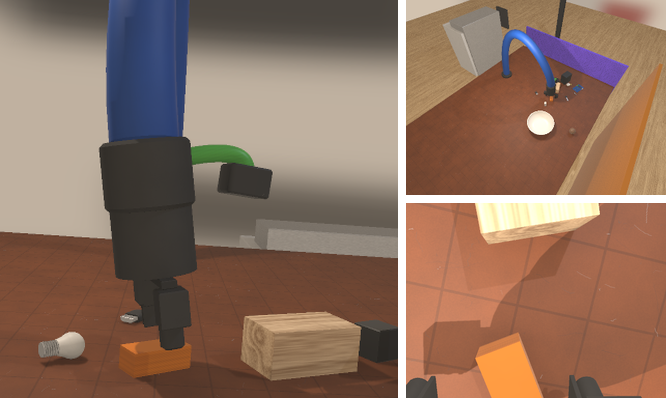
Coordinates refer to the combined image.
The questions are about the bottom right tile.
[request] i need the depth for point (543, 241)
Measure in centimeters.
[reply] approximately 13.1 cm
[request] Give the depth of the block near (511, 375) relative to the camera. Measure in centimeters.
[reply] approximately 11.9 cm
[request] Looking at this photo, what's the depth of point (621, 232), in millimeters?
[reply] approximately 135 mm
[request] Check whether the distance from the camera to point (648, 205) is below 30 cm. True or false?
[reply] true
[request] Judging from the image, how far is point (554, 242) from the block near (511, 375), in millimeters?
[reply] approximately 72 mm
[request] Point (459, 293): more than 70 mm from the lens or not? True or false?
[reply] true
